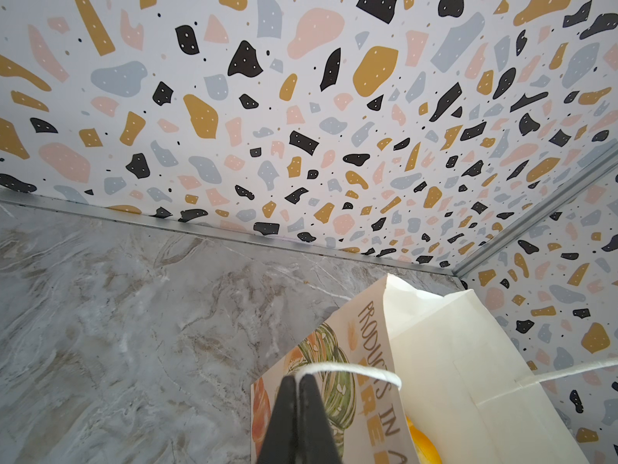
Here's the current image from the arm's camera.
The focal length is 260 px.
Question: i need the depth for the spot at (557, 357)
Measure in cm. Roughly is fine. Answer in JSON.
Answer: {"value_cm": 65}

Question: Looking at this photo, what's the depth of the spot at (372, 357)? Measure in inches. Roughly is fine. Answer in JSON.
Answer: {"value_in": 6}

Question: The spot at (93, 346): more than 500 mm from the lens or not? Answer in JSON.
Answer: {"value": false}

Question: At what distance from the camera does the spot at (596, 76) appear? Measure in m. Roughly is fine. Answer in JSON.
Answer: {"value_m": 0.48}

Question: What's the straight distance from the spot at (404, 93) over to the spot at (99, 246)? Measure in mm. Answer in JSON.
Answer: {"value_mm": 515}

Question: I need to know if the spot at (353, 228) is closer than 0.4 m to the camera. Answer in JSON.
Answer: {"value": false}

